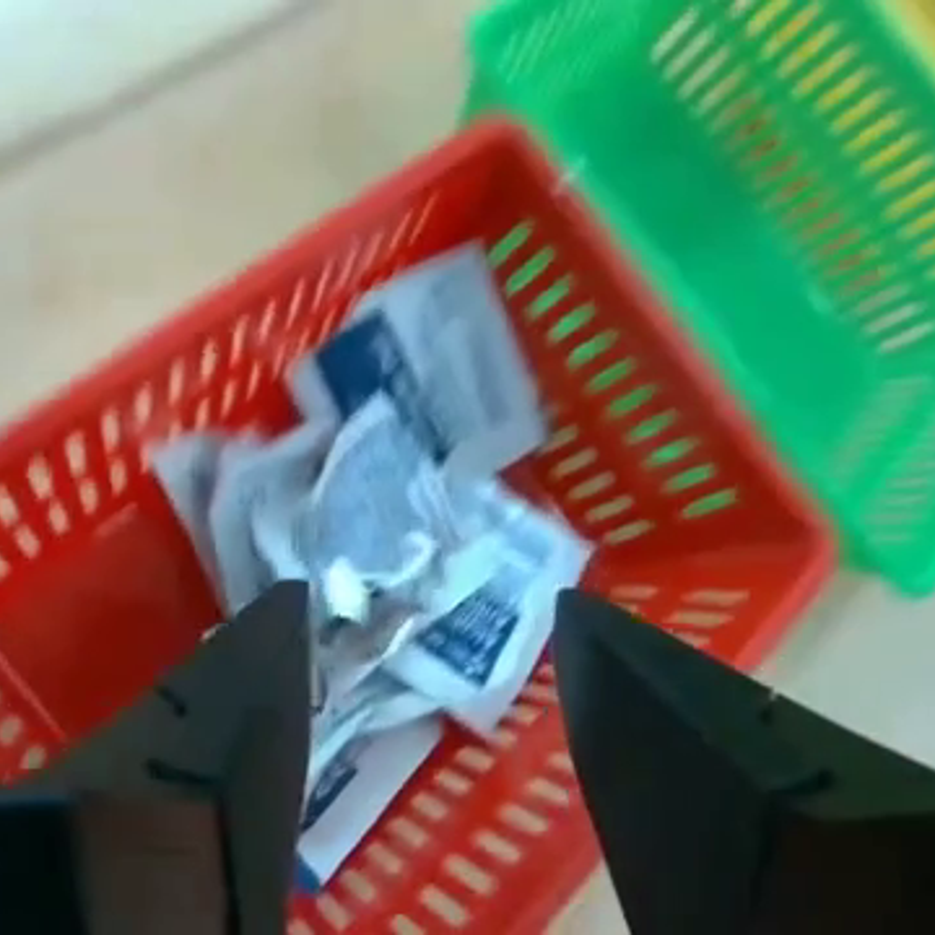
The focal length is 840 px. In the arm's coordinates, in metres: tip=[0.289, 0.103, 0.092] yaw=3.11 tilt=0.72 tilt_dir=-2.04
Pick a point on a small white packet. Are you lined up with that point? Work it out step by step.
Small white packet: at (370, 770)
Spot straight below the gripper: (282, 665)
Offset right in the picture ≈ 0.018 m
Offset up in the picture ≈ -0.022 m
Picture right, in the arm's axes = (cos(yaw), sin(yaw)) = (cos(3.11), sin(3.11)) = (-1.000, 0.032)
Picture up, in the arm's axes = (-sin(yaw), cos(yaw)) = (-0.032, -1.000)
Move = offset right × picture right + offset up × picture up = 0.018 × (-1.000, 0.032) + (-0.022) × (-0.032, -1.000) = (-0.017, 0.023) m
New position = tip + move = (0.289, 0.103) + (-0.017, 0.023) = (0.272, 0.126) m
Distance to move = √((-0.017)² + 0.023²) = 0.029 m
Lined up (within 0.02 m)? 0.029 ≥ 0.02, so no
